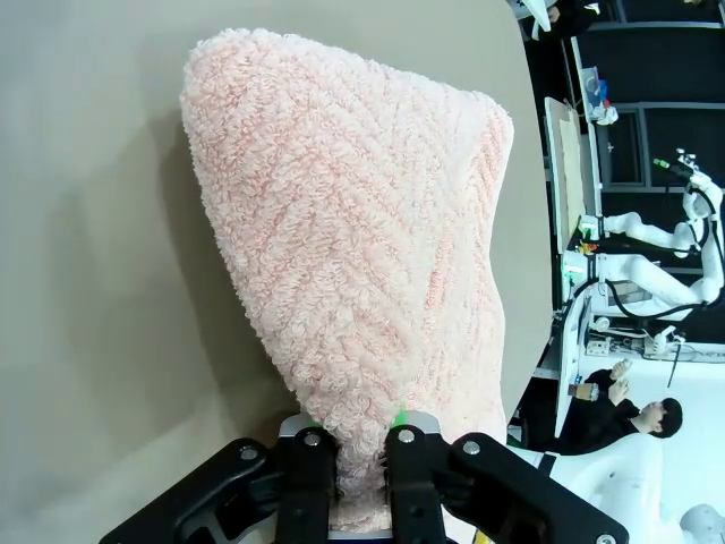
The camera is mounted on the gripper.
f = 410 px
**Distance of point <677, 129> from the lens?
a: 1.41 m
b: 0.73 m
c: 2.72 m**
c: 2.72 m

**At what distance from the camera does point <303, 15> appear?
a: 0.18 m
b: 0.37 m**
a: 0.18 m

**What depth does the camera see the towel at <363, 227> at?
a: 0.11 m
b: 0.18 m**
a: 0.11 m

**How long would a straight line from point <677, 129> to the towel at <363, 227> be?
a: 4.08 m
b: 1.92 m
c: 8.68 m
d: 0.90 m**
a: 4.08 m

